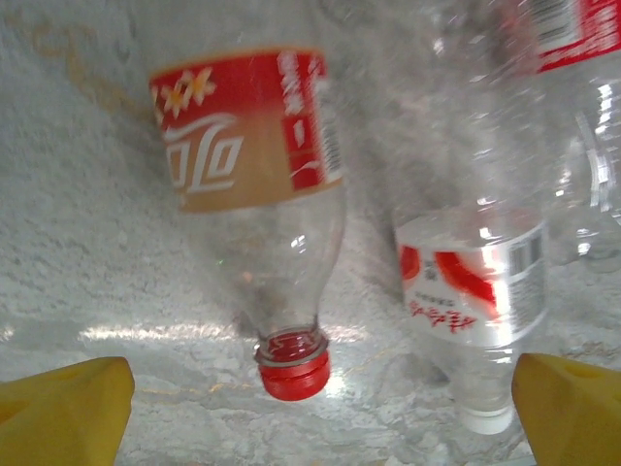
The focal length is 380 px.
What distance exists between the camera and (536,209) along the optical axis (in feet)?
0.82

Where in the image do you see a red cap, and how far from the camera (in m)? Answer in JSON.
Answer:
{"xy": [296, 379], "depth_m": 0.150}

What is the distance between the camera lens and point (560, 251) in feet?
0.88

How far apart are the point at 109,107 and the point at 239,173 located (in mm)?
73

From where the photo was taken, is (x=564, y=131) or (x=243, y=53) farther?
(x=564, y=131)

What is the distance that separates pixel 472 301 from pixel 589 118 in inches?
7.11

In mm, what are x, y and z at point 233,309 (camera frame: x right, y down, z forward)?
(-39, 36, 181)

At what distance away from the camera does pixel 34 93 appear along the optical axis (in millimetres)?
138

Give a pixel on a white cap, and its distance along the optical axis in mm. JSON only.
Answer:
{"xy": [486, 421], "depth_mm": 205}

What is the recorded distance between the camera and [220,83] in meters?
0.11

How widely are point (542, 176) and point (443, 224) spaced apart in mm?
113

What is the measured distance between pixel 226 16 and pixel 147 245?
0.10 metres

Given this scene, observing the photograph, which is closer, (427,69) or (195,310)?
(195,310)

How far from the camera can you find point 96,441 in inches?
3.14

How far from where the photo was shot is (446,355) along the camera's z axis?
0.623ft

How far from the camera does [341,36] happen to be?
0.18 metres

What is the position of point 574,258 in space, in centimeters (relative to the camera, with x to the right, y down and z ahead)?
(18.9, 1.8, 27.4)

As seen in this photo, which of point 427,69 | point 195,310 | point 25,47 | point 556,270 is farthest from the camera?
point 556,270

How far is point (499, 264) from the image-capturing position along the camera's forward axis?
0.16 metres
